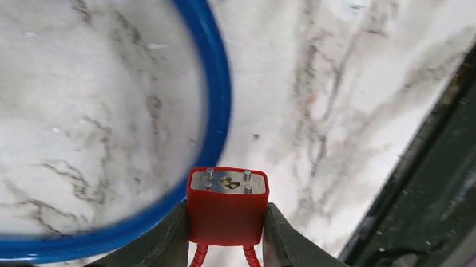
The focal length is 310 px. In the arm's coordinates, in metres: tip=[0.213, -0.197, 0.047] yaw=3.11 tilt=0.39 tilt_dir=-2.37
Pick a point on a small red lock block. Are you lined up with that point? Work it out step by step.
Small red lock block: at (226, 197)
Going straight down, the gripper lands at: (228, 210)
Error right in the picture ≈ -0.004 m
Error up in the picture ≈ 0.022 m
Picture right, in the arm's axes = (cos(yaw), sin(yaw)) = (cos(3.11), sin(3.11)) = (-1.000, 0.032)
Picture up, in the arm's axes = (-sin(yaw), cos(yaw)) = (-0.032, -1.000)
Move = error right × picture right + error up × picture up = -0.004 × (-1.000, 0.032) + 0.022 × (-0.032, -1.000) = (0.003, -0.022) m
New position = tip + move = (0.213, -0.197) + (0.003, -0.022) = (0.216, -0.219) m
Distance to move = √(0.003² + (-0.022)²) = 0.022 m
Lined up (within 0.02 m)? 0.022 ≥ 0.02, so no
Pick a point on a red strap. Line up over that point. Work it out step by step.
Red strap: at (201, 258)
Going straight down, the gripper lands at: (228, 210)
Error right in the picture ≈ -0.017 m
Error up in the picture ≈ -0.012 m
Picture right, in the arm's axes = (cos(yaw), sin(yaw)) = (cos(3.11), sin(3.11)) = (-1.000, 0.032)
Picture up, in the arm's axes = (-sin(yaw), cos(yaw)) = (-0.032, -1.000)
Move = error right × picture right + error up × picture up = -0.017 × (-1.000, 0.032) + (-0.012) × (-0.032, -1.000) = (0.017, 0.011) m
New position = tip + move = (0.213, -0.197) + (0.017, 0.011) = (0.230, -0.186) m
Distance to move = √(0.017² + 0.011²) = 0.02025 m
Lined up already (within 0.02 m)? 0.02025 ≥ 0.02, so no
